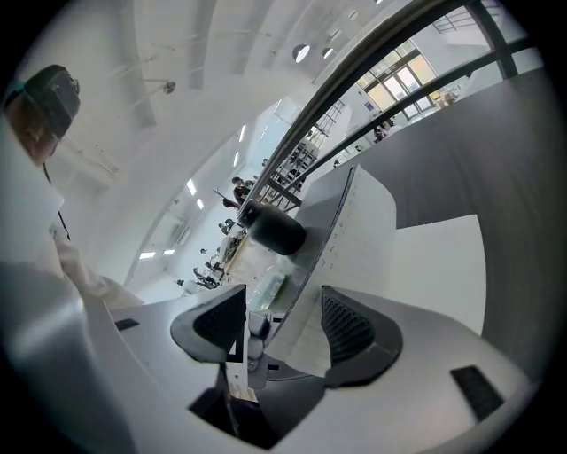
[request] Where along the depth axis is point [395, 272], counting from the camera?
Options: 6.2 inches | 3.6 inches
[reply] 6.2 inches
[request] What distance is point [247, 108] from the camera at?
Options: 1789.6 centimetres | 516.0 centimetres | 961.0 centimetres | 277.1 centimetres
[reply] 277.1 centimetres
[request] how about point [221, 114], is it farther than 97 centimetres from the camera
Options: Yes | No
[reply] Yes
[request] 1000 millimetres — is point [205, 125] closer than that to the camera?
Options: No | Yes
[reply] No
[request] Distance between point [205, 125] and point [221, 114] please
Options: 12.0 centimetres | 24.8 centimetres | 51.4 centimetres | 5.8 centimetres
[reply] 51.4 centimetres
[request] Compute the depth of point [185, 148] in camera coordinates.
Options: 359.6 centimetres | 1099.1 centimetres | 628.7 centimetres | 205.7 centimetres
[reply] 205.7 centimetres
